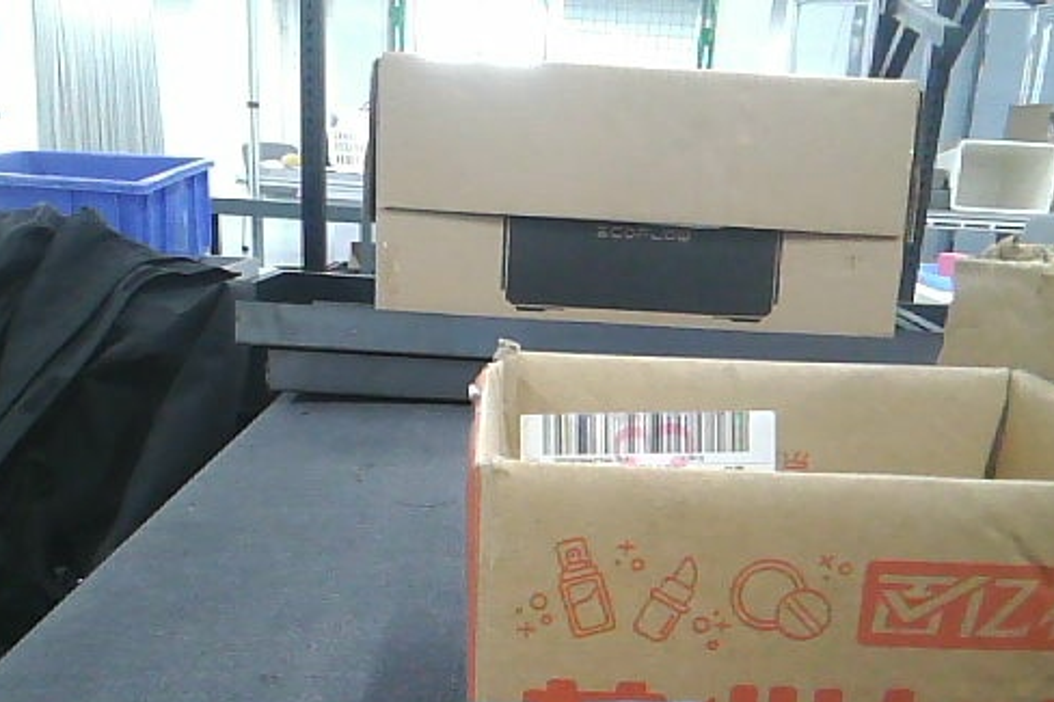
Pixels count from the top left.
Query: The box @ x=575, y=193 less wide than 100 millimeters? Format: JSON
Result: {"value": false}
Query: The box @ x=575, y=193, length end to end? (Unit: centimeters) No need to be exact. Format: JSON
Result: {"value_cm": 46}
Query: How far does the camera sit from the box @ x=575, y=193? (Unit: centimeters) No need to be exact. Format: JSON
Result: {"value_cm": 92}
